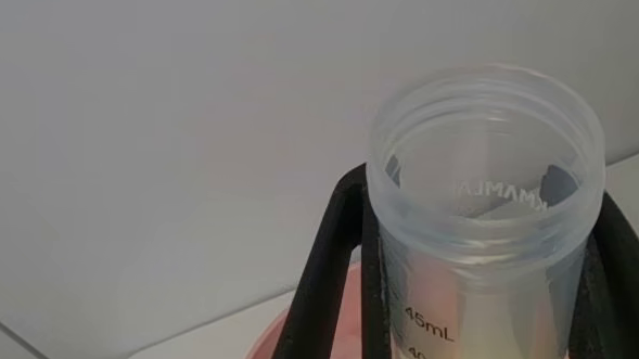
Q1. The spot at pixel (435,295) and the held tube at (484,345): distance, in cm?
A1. ~1.1 cm.

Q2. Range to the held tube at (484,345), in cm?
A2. ~10.2 cm.

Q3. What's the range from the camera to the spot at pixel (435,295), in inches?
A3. ~3.9 in.

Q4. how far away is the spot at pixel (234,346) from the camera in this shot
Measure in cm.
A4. ~38.9 cm.

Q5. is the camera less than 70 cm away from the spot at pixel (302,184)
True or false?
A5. True.

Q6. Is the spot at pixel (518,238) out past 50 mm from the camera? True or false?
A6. True.

